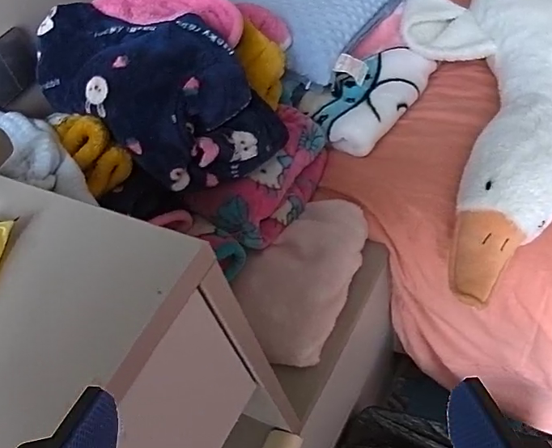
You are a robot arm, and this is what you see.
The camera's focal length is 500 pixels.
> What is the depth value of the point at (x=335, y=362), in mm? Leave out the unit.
580
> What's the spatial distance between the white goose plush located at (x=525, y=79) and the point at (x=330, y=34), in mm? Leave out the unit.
296
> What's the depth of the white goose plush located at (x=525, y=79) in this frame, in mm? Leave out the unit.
633
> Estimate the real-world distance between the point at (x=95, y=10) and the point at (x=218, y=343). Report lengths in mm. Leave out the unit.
462
